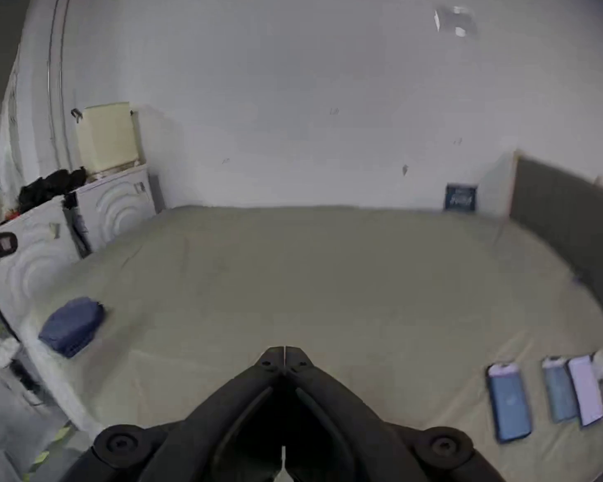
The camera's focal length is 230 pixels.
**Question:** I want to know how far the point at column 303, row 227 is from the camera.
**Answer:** 927 millimeters

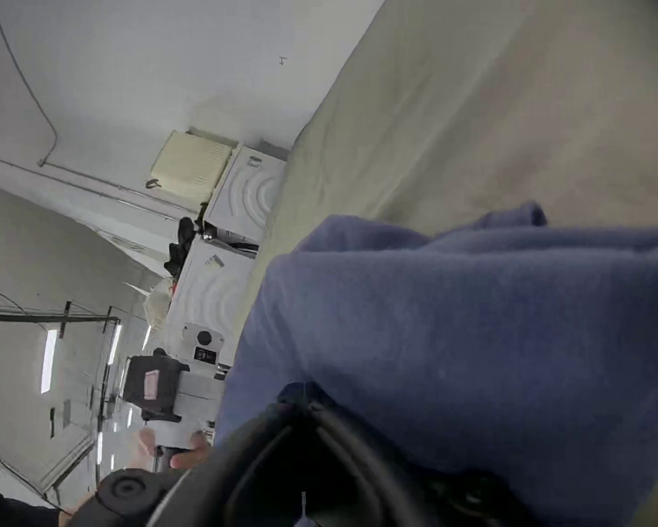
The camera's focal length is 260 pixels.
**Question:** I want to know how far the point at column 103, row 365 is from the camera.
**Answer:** 4186 millimeters

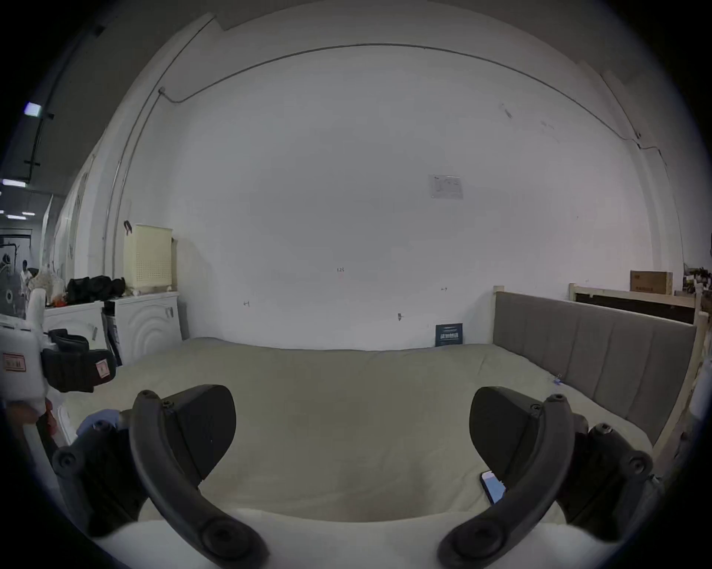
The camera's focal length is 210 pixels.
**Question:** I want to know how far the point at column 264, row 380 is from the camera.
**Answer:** 751 millimeters

